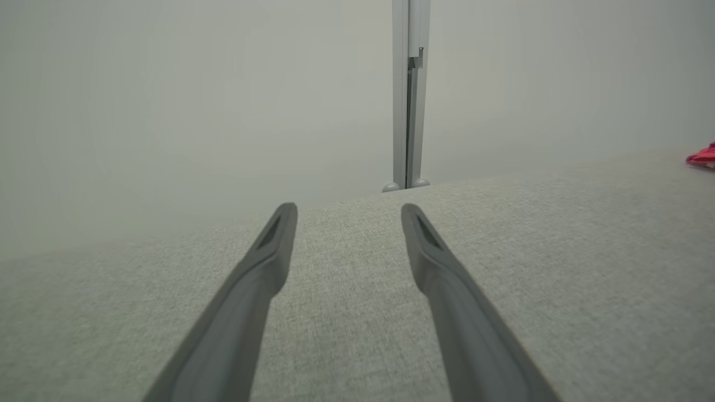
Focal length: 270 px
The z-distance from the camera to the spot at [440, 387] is 0.099 metres.
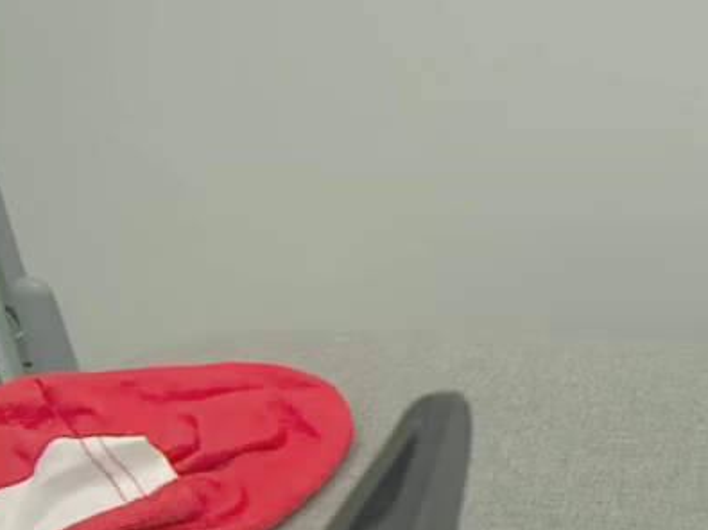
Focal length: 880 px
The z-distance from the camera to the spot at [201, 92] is 0.822 metres.
